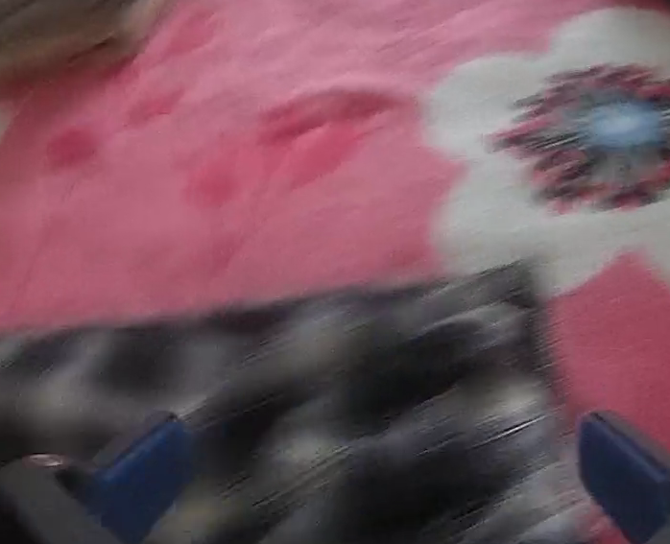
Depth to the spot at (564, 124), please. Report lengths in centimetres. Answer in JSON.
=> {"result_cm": 37.0}
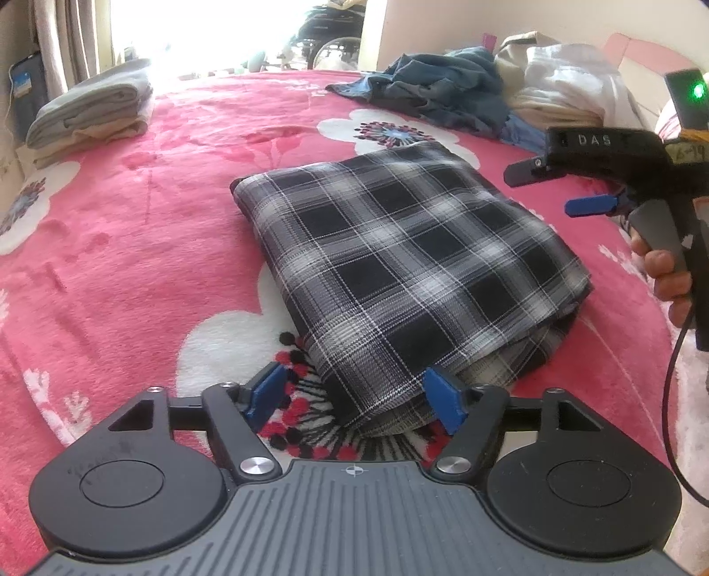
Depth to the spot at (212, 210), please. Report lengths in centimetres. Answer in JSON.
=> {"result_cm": 27.7}
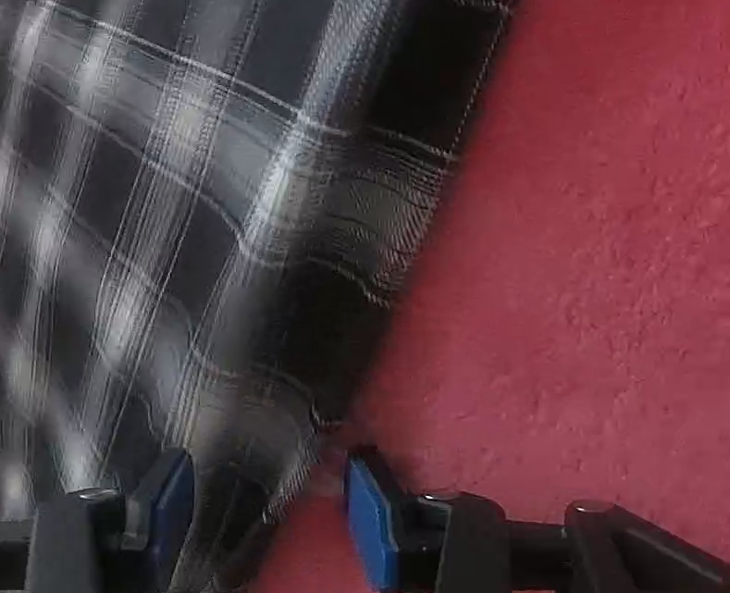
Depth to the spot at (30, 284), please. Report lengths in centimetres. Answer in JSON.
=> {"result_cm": 22.5}
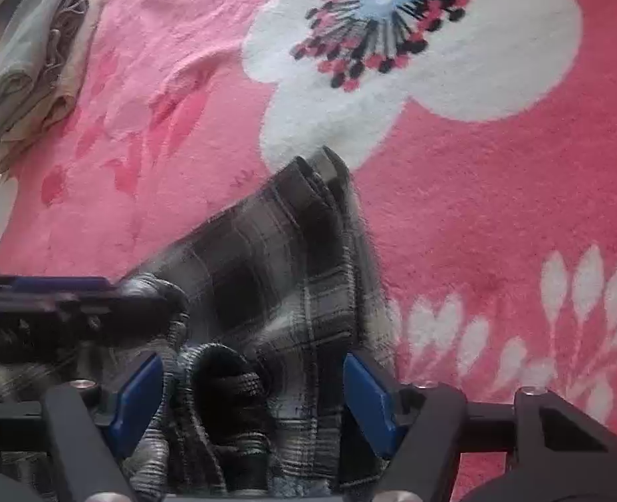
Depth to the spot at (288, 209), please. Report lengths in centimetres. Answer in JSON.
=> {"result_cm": 22.3}
